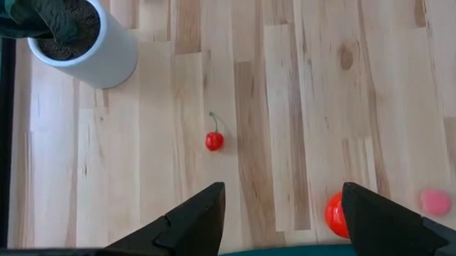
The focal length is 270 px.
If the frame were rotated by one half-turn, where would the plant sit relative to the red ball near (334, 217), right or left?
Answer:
right
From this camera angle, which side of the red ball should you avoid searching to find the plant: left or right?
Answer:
right
